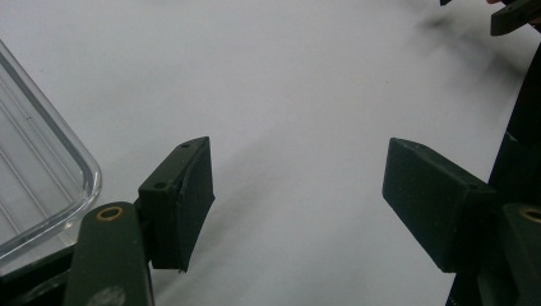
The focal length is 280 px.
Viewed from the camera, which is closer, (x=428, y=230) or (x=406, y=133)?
(x=428, y=230)

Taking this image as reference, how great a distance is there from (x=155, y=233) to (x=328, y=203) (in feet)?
0.382

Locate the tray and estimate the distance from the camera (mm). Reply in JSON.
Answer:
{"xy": [38, 185], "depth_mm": 124}

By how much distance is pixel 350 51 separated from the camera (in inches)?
9.69

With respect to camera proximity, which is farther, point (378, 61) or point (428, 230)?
point (378, 61)

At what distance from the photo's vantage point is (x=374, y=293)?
149 mm

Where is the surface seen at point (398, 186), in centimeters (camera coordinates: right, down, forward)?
(4.5, 1.2, 9.6)

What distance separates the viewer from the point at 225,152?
0.161 m

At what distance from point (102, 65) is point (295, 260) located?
0.514 ft

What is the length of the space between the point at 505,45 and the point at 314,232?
1.282 feet

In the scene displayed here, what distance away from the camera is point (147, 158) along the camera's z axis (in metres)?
0.145

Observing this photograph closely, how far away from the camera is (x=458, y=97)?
26.7 centimetres

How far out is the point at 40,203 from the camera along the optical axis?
0.398 feet

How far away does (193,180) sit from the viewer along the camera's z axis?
0.082 metres

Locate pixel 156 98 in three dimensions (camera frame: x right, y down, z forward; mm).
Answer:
(-68, -32, 163)

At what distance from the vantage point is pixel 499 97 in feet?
0.955

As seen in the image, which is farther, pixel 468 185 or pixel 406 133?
pixel 406 133

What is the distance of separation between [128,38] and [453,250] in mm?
201
